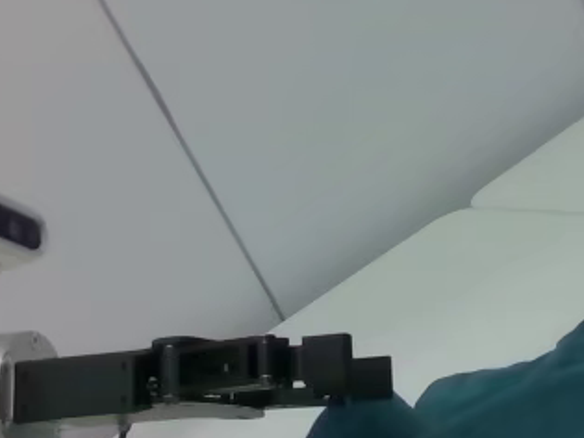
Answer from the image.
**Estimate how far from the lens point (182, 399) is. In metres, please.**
0.471 m.

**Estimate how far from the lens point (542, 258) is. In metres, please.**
0.728 m.

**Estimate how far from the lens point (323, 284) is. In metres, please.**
0.947 m.

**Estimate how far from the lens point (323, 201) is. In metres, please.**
0.939 m.

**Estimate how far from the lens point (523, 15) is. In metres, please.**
0.986 m.

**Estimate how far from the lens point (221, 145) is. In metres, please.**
0.904 m.

